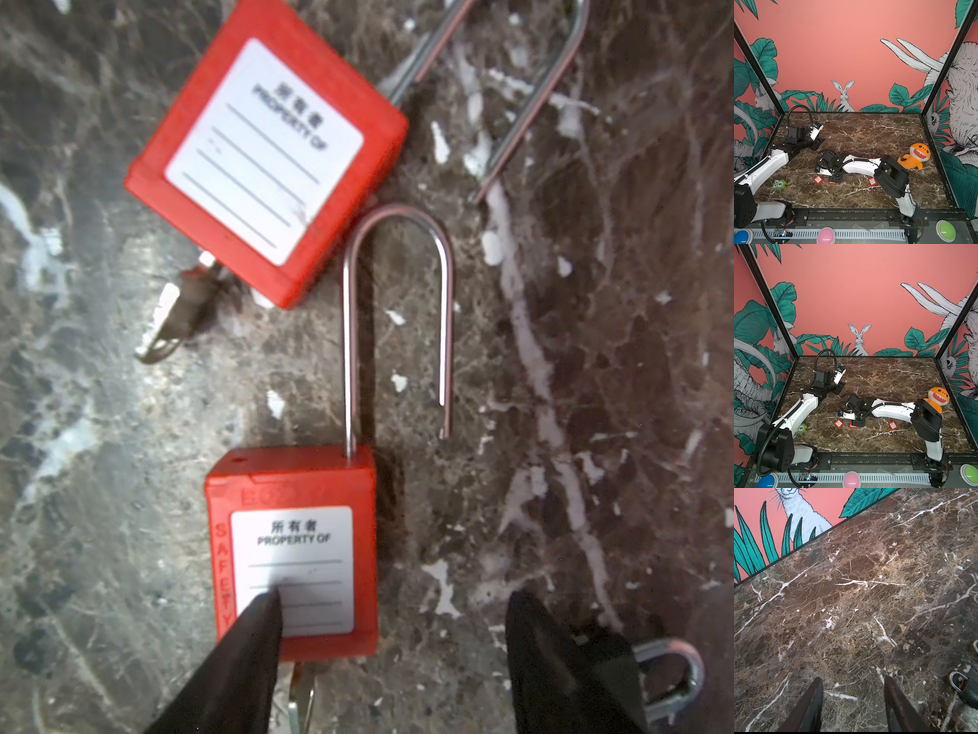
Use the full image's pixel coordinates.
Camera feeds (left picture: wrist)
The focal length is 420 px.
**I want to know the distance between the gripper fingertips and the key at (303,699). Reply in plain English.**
The distance separating the key at (303,699) from the fingertips is 4.5 cm.

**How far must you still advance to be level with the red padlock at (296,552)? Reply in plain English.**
Measured along the approach axis, the fingertips are short of the red padlock at (296,552) by 0.7 cm.

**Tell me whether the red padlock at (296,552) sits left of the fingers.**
Yes

